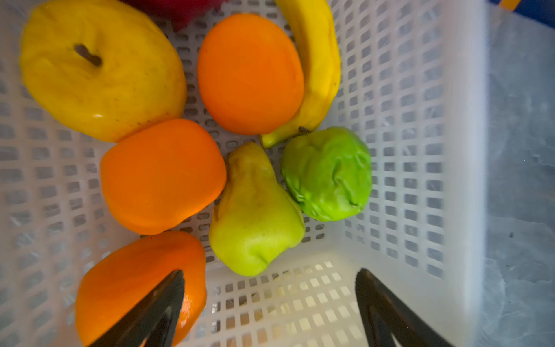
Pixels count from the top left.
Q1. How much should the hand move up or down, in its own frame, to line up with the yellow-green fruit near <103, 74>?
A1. 0.084 metres up

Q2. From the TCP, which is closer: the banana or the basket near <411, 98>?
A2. the basket

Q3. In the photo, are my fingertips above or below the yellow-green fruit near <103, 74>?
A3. below

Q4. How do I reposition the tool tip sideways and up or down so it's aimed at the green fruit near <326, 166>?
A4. 0.036 metres right and 0.033 metres up

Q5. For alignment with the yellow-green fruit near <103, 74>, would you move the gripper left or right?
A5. left

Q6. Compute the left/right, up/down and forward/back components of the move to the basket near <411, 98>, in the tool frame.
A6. 0.091 metres right, 0.070 metres up and 0.071 metres forward

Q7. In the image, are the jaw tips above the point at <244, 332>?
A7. yes

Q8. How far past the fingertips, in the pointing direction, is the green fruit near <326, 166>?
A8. 0.051 metres

